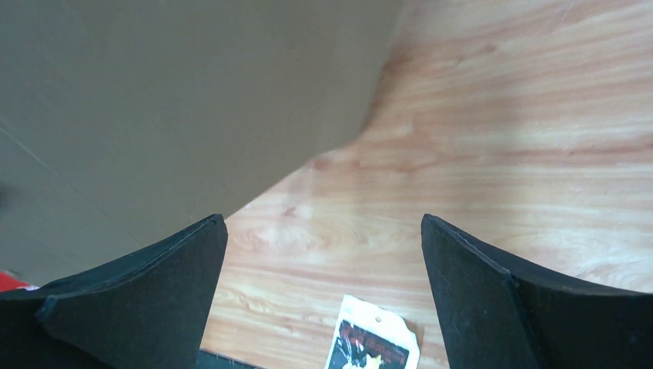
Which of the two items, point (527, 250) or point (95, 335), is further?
point (527, 250)

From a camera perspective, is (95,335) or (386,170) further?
(386,170)

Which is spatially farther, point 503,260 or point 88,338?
point 503,260

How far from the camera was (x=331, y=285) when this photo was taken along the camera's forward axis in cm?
39.1

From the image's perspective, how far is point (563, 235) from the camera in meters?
0.284

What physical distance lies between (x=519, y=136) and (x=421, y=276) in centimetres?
16.6

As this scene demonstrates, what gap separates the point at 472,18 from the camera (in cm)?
34.3

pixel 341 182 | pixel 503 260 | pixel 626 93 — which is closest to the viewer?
pixel 503 260

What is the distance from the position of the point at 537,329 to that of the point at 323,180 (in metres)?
0.351

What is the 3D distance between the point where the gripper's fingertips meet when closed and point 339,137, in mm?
226

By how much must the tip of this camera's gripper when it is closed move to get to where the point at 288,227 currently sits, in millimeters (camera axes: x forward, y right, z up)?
(283, -40, -41)

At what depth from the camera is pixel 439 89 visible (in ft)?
1.156

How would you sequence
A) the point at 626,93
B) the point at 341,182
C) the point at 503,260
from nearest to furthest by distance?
the point at 503,260 < the point at 626,93 < the point at 341,182

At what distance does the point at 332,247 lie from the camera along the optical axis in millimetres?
397

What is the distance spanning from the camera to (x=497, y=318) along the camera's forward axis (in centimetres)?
8.2

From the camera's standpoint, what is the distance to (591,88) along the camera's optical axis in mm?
285

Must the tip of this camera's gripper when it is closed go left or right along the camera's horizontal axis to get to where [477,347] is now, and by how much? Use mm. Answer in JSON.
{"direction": "right", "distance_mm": 50}

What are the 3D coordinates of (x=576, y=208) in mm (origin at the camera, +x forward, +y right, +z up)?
(281, 218, -22)

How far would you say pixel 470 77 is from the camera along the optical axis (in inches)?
13.28

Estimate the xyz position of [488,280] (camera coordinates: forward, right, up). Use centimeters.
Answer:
(8.6, 4.3, -2.6)

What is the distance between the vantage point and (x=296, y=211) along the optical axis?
1.406ft

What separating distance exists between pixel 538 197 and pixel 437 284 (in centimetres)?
22.9

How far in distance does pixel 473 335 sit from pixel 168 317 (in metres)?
0.089

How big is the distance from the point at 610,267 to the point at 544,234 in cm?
5.0

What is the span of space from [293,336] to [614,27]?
1.484 ft

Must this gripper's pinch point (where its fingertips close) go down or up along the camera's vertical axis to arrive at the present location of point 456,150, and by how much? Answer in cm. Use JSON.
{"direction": "up", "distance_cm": 5.1}

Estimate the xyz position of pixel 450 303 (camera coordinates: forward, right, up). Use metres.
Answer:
(0.113, 0.044, -0.041)
